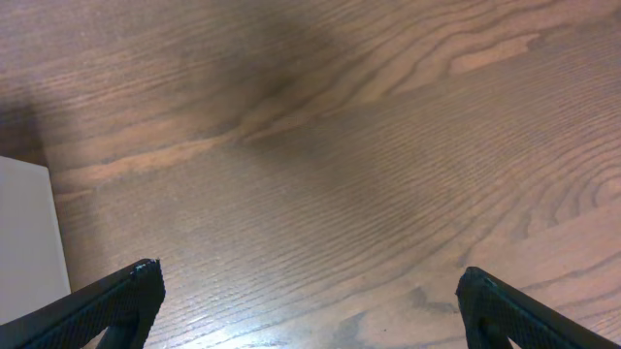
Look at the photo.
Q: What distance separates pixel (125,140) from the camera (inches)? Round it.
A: It's 11 in away.
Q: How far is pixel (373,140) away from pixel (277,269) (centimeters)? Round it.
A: About 15 cm, straight-line.
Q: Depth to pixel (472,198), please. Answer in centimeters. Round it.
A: I'd estimate 31 cm.
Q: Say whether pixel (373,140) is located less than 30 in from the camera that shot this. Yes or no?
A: yes
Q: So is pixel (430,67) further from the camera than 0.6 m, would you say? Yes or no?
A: no
